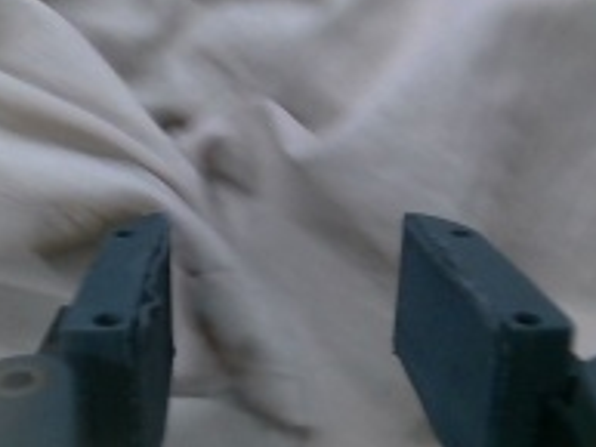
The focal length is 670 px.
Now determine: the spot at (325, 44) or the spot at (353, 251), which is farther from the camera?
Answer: spot at (325, 44)
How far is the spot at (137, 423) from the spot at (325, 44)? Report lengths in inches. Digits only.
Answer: 6.1
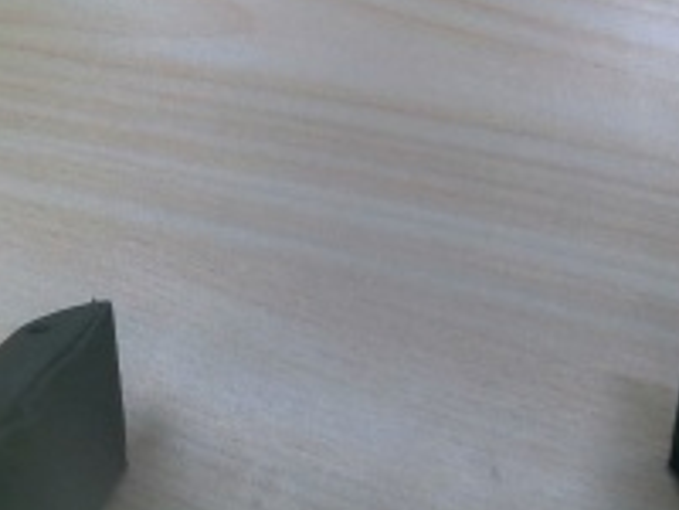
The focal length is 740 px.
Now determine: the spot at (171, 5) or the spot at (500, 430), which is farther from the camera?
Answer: spot at (171, 5)
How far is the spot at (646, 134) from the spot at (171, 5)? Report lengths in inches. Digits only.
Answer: 4.5
